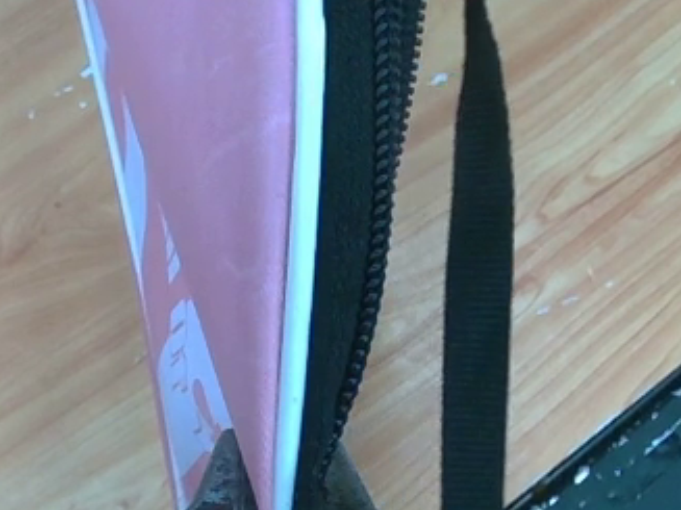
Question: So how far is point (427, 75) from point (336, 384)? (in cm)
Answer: 25.5 cm

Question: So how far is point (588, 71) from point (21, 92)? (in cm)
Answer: 20.7 cm

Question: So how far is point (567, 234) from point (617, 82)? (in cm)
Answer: 6.3 cm

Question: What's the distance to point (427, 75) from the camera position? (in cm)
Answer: 33.9 cm

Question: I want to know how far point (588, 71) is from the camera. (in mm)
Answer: 350 mm

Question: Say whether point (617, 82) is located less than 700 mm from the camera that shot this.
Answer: yes

